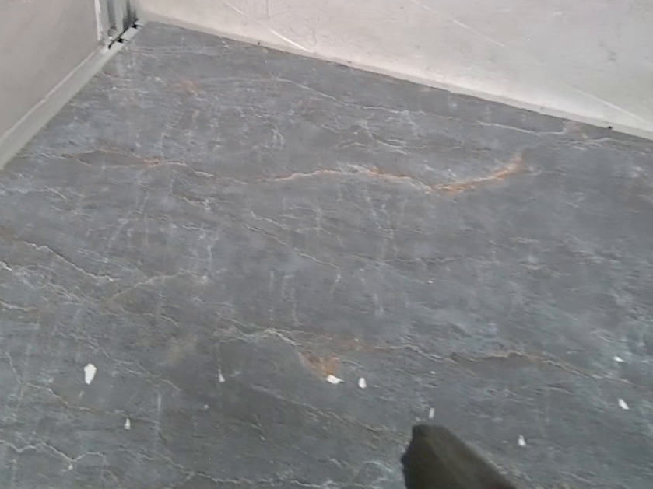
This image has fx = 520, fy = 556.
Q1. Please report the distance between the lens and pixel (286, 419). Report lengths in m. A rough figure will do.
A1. 0.28 m

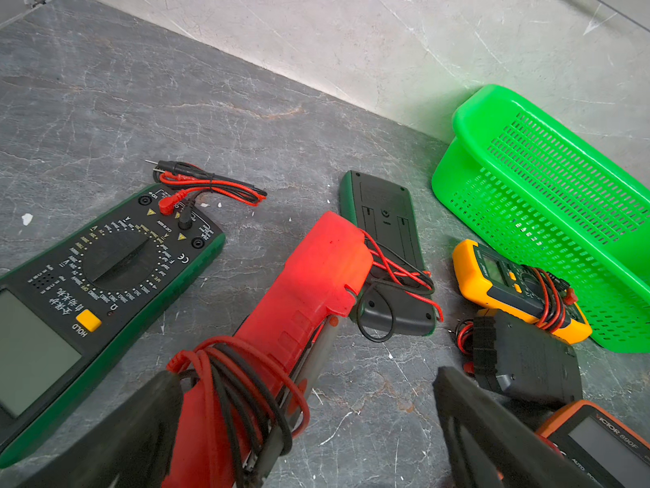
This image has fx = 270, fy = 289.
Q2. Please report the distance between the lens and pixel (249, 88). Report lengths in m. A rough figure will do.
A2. 0.38 m

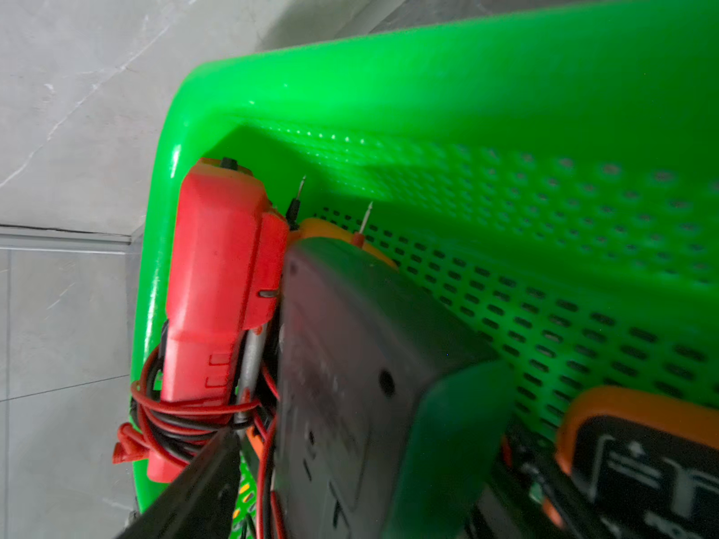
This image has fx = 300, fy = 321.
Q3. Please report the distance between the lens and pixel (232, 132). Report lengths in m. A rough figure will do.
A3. 0.16 m

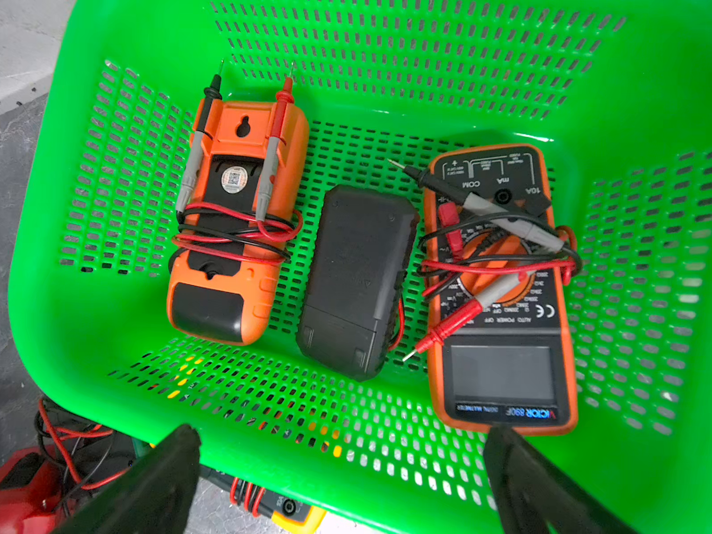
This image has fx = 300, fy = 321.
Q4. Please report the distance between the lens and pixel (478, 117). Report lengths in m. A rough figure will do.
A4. 0.23 m

